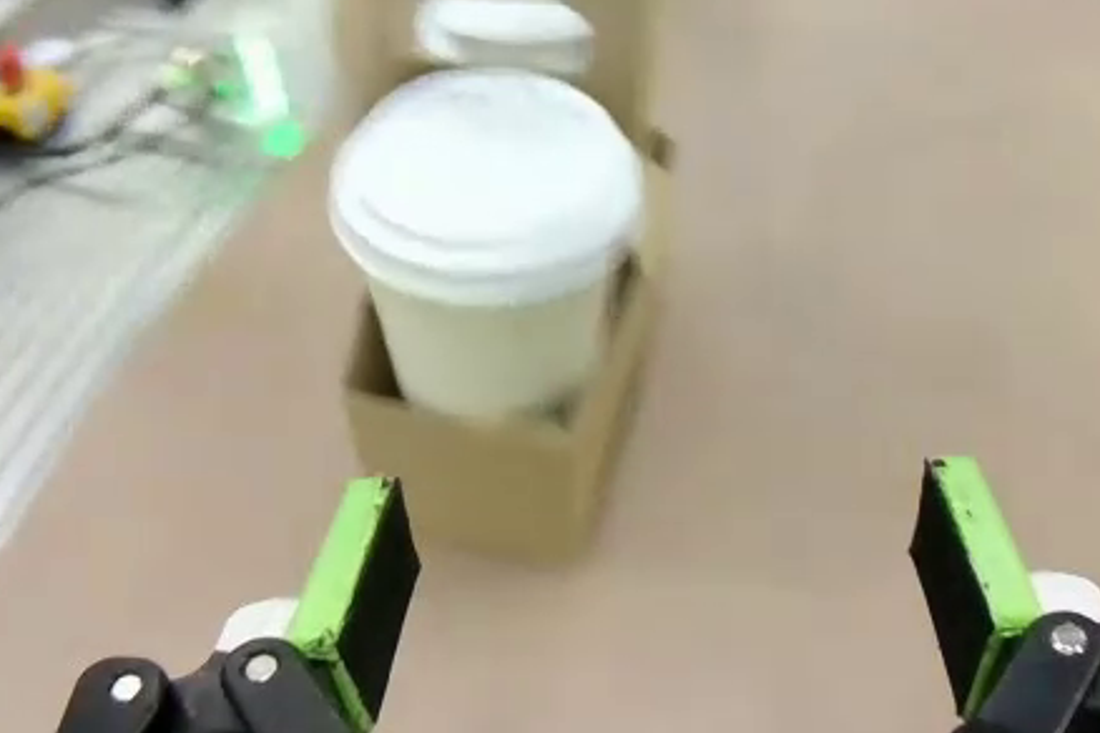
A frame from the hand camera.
How much is the width of the lid at pixel (x=490, y=184) (centimetres)? Number only.
8.6
Give me the depth of the lid at pixel (x=490, y=184). (in centimetres) Number only.
24.4
